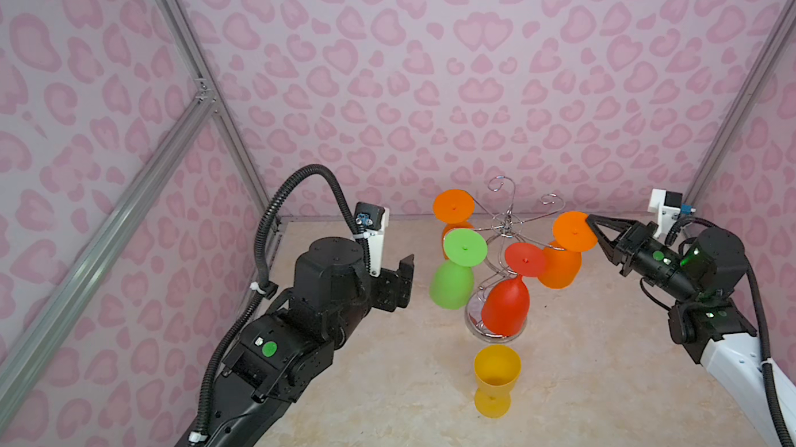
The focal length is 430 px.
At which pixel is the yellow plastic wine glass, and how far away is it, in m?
(497, 372), 0.850 m
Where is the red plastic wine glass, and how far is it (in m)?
(504, 309), 0.771 m
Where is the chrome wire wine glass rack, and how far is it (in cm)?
(506, 230), 77.4 cm
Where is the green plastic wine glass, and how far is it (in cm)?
(451, 280), 79.4 cm
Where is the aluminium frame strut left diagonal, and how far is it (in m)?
(25, 363), 0.526 m
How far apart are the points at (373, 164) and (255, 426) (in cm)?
82.1
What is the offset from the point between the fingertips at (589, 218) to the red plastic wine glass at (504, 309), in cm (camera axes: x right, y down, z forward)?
-13.5, 15.9, 5.3
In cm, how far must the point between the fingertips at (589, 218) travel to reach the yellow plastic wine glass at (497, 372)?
35.2
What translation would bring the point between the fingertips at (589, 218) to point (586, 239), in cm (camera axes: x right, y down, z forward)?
-0.9, 3.7, -1.5
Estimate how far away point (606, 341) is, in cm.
98.1
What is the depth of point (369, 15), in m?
0.857
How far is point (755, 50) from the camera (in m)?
0.904
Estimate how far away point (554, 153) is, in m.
1.110
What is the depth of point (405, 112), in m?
1.021
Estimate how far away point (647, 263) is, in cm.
64.7
